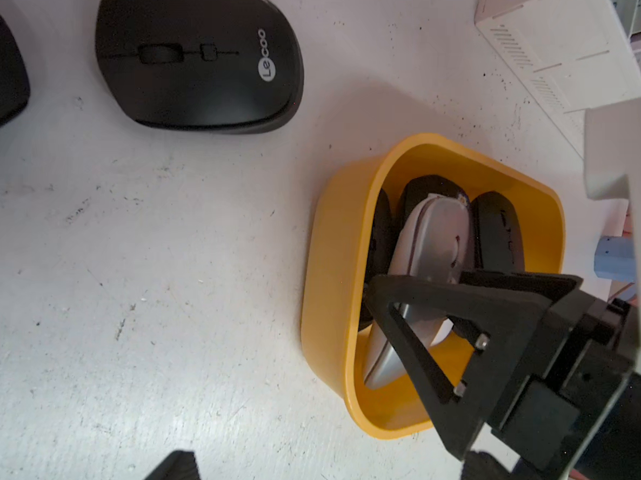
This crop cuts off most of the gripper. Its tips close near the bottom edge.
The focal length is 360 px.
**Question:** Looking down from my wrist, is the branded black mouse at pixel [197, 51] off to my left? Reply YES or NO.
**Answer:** YES

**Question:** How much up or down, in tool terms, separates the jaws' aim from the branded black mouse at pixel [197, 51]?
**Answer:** up 96 mm

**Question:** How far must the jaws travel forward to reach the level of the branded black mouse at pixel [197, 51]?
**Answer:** 118 mm

